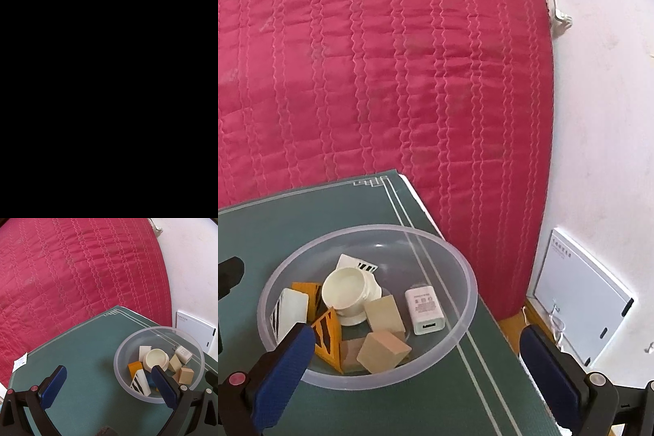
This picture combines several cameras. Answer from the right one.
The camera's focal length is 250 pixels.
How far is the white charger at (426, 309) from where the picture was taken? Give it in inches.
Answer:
About 9.1in.
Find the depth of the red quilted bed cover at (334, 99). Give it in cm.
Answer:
About 49.6cm.
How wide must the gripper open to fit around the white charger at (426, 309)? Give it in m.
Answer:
About 0.030m.
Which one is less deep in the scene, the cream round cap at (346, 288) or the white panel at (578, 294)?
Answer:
The cream round cap.
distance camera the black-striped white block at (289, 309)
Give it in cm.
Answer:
About 21.3cm.
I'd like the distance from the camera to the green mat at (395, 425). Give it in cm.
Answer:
About 16.1cm.
